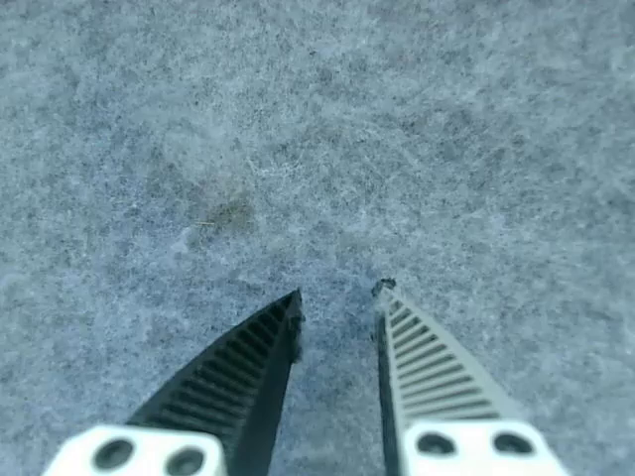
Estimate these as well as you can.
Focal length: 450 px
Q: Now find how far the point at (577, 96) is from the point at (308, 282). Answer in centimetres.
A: approx 9.1cm
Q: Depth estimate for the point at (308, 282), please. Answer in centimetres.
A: About 13.4cm from the camera.
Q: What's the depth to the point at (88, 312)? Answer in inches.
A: Maybe 5.8in.
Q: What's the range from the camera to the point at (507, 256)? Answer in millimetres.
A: I'd estimate 123mm.
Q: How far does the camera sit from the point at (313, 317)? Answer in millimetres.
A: Depth: 133mm.
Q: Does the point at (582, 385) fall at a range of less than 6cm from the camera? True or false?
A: False.
